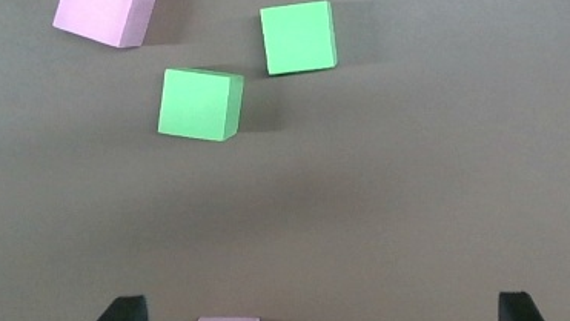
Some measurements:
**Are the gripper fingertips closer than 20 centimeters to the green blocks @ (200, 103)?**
No.

